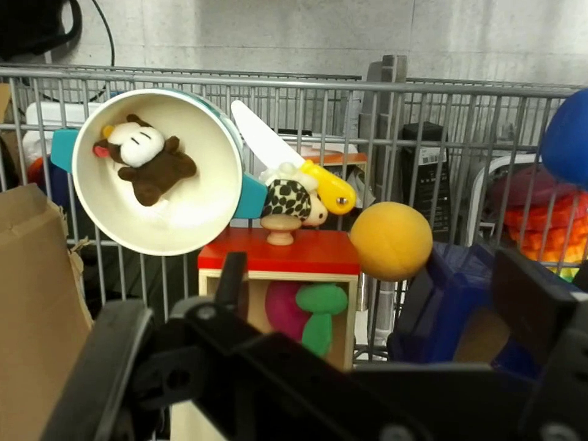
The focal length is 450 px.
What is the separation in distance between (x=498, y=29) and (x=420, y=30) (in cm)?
17.4

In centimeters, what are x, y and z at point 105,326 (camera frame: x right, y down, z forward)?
(-4.4, 2.5, 10.5)

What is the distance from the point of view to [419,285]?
1.242ft

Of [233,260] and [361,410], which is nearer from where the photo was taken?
[361,410]

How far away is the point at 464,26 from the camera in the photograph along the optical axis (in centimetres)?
102.1

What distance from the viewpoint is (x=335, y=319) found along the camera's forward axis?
0.334m

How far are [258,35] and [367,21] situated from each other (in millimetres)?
252

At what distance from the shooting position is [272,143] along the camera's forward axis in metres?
0.376

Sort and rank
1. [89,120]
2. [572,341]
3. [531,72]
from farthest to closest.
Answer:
[531,72] > [89,120] > [572,341]

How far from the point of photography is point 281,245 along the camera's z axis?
1.159 feet

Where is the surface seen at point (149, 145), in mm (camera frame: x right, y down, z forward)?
(-111, -57, 342)

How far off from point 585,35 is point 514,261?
44.72 inches

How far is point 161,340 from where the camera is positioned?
4.41 inches

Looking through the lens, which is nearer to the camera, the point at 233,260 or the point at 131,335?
the point at 131,335

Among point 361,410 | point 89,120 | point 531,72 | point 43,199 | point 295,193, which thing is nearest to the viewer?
point 361,410

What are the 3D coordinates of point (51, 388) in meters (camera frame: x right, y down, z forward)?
(-0.206, 0.143, 0.381)

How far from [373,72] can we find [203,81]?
2.057 ft

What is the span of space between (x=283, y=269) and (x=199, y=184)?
0.365 feet

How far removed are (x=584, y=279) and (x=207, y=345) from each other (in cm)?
39.5

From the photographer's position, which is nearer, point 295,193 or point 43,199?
point 295,193

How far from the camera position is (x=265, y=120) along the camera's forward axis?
1.005 m

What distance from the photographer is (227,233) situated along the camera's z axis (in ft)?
1.227

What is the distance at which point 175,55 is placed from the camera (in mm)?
1062
